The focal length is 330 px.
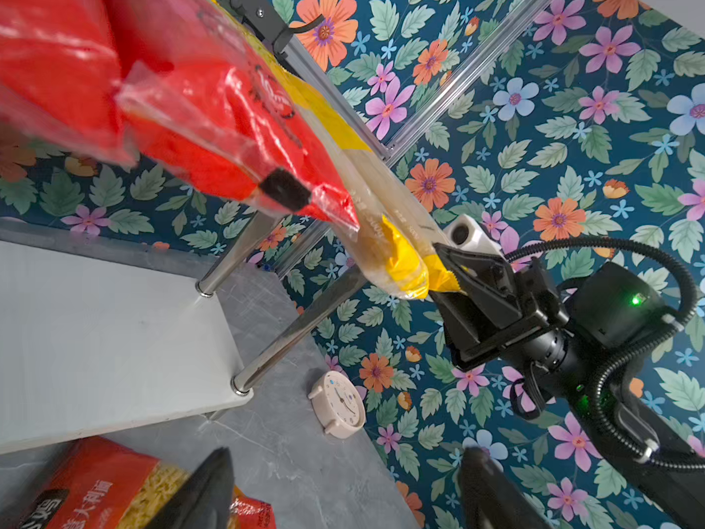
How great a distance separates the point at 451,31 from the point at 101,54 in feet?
2.45

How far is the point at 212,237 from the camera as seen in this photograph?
2.319 ft

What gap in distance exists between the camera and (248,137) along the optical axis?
97 mm

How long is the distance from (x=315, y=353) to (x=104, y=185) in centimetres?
50.0

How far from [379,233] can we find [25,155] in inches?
19.52

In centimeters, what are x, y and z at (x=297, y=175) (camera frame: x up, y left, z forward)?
(2.7, 1.8, 11.1)

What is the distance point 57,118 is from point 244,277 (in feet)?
2.37

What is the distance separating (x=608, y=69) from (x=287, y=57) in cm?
62.5

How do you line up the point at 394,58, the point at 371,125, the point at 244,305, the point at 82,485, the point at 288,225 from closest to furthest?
the point at 82,485, the point at 394,58, the point at 244,305, the point at 371,125, the point at 288,225

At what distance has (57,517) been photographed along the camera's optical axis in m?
0.24

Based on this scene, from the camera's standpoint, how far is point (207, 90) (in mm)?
84

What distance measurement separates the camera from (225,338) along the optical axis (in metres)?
0.49

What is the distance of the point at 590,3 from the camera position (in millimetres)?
688

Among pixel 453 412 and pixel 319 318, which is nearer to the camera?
pixel 319 318

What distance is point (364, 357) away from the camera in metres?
0.83

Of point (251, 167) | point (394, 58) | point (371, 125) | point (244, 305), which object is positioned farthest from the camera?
point (371, 125)

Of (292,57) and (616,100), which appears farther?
(616,100)

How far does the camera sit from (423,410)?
29.68 inches

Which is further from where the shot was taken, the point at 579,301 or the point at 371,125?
the point at 371,125

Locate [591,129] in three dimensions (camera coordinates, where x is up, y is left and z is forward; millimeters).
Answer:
(245, -469, 660)

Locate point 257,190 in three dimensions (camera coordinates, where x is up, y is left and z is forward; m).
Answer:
(0.022, 0.031, 0.109)

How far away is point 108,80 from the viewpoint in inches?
2.65

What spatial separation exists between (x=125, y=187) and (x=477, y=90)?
0.73m
